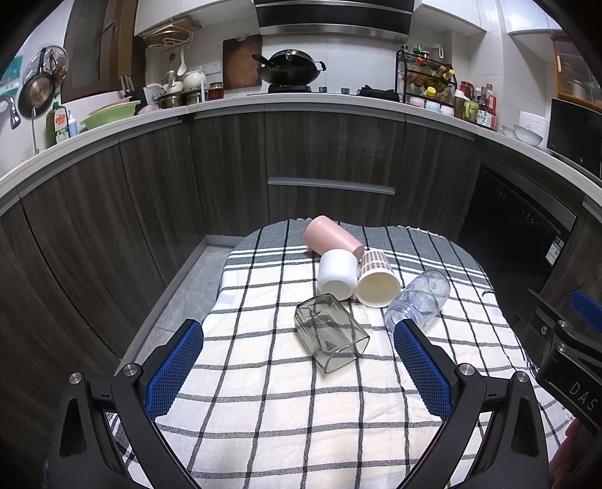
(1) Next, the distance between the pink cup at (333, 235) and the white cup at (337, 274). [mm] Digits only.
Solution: 104
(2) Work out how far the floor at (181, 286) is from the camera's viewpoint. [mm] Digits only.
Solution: 1067
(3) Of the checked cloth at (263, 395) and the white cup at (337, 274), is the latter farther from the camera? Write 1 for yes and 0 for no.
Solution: 1
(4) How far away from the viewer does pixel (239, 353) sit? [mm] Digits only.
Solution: 295
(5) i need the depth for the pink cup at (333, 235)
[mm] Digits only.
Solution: 431
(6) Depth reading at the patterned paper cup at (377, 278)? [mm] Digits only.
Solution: 342
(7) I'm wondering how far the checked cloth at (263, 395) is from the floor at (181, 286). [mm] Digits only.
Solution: 992
